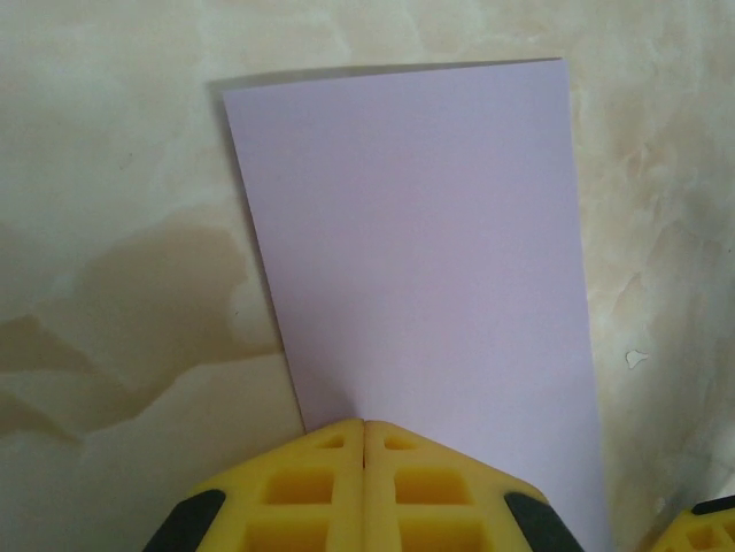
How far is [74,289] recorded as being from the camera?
65mm

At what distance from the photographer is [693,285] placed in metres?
0.18

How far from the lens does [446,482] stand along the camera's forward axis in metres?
0.07

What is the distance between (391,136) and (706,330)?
0.602 ft

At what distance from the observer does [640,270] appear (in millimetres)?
156

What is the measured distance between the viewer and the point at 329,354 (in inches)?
3.54

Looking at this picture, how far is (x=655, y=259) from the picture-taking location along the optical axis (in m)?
0.16

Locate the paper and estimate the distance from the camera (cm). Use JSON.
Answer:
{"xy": [426, 252], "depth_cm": 10.2}

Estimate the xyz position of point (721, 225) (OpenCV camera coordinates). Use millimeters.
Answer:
(156, -23, 193)

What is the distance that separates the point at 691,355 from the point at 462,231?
14.8 centimetres

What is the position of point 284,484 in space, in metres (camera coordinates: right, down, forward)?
(-0.012, 0.033, 0.072)

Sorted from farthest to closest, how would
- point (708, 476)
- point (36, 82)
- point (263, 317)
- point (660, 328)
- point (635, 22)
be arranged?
point (708, 476) → point (660, 328) → point (635, 22) → point (263, 317) → point (36, 82)

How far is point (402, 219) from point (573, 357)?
0.08 m

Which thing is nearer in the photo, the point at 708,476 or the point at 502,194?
the point at 502,194

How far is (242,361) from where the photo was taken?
0.08 meters

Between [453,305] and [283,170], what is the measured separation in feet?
0.17

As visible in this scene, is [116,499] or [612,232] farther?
[612,232]

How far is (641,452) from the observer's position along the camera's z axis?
0.17 meters
